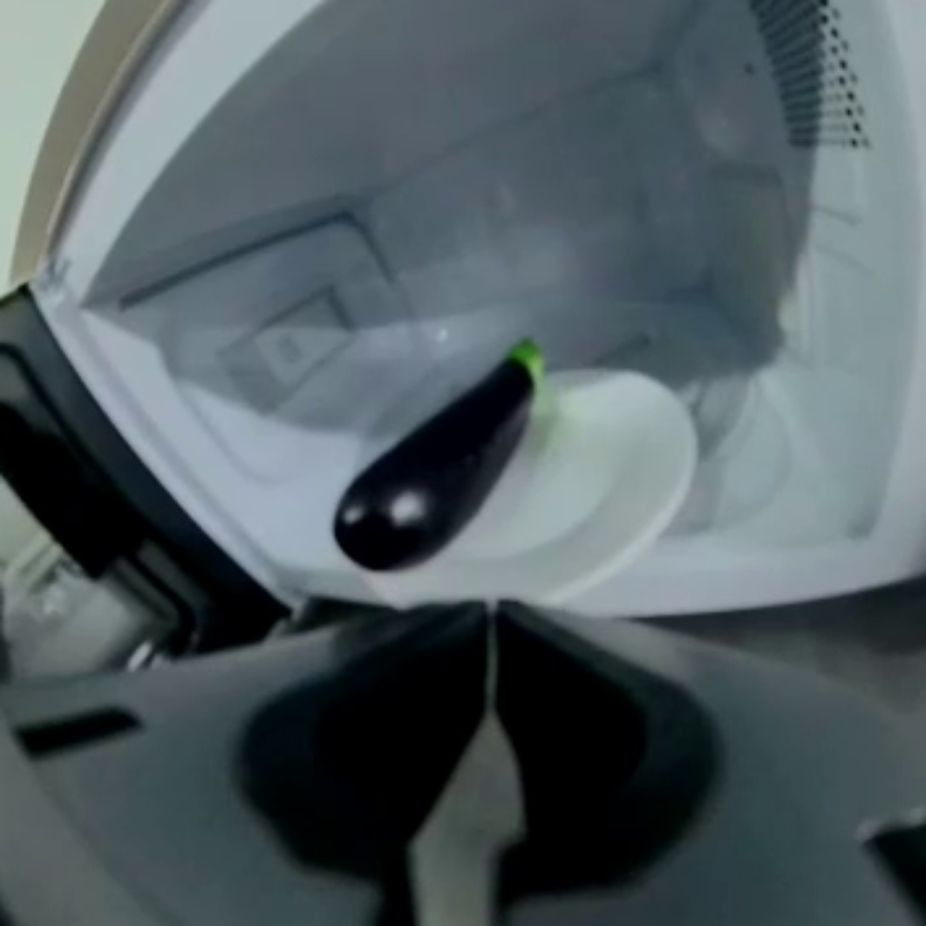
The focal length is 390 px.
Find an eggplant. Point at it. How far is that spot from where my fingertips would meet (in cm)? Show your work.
Where the fingertips would meet: pixel (464, 600), depth ≈ 10.7 cm
Eggplant: pixel (438, 474), depth ≈ 14.4 cm
Ahead = object depth − fingertip depth = 14.4 − 10.7 = 3.7 cm
Right of the fingertips ≈ -1.2 cm
Down from the fingertips ≈ -3.1 cm
Total distance = √(ahead² + right² + down²) = √(3.7² + (-1.2)² + (-3.1)²) = 5.0 cm
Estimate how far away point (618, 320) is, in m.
0.286
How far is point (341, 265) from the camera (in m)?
0.328
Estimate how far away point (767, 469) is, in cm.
12.5
